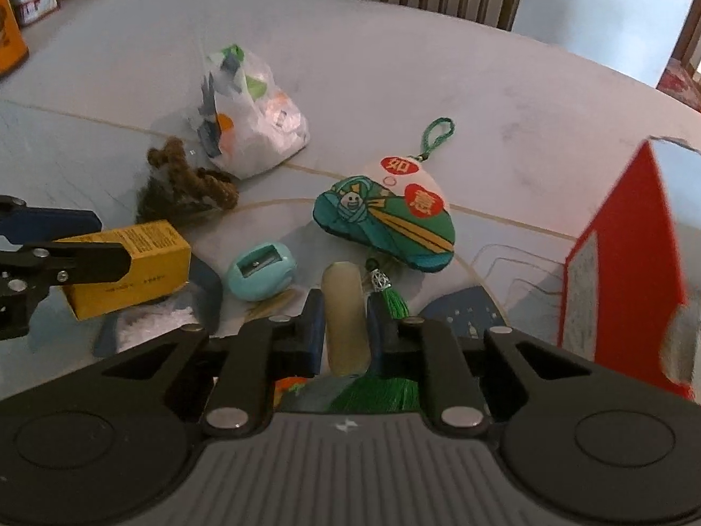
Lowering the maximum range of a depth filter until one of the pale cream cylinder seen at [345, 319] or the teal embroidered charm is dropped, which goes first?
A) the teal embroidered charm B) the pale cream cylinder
A) the teal embroidered charm
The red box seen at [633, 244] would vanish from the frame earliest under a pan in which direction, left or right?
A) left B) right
A) left
